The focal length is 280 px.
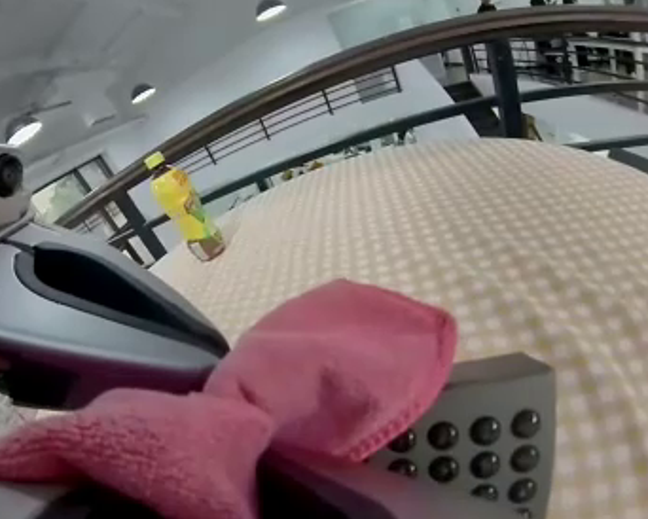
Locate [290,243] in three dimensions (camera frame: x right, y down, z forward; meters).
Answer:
(-0.052, -0.027, 0.466)

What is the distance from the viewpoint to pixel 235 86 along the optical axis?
5.973 metres

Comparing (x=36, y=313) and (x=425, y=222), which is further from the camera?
(x=425, y=222)

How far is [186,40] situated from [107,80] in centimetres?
181.3

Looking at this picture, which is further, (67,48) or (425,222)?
(67,48)

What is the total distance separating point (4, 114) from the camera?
2.311 meters

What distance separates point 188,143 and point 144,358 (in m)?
0.992

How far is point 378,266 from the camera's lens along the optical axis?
342mm

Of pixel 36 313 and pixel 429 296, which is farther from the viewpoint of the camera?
pixel 429 296

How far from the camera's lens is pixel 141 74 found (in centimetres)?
453.6

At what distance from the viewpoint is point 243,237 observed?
558 millimetres

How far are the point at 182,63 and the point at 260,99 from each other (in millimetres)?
6307

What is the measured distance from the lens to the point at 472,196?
0.400 metres

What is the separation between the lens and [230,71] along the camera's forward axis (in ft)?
18.928

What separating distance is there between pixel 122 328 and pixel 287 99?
886 mm

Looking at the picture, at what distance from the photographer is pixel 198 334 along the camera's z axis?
0.335 feet

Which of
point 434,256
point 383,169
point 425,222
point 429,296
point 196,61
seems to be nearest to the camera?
point 429,296

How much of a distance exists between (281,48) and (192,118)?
2630mm

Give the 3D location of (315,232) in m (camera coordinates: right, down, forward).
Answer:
(-0.013, -0.044, 0.467)

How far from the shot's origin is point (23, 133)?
7.535 feet

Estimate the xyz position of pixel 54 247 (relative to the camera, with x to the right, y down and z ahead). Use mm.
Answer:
(-110, -9, 84)

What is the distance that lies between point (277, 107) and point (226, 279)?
624 millimetres

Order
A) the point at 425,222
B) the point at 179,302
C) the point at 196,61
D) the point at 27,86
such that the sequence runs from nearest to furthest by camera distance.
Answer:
the point at 179,302, the point at 425,222, the point at 27,86, the point at 196,61
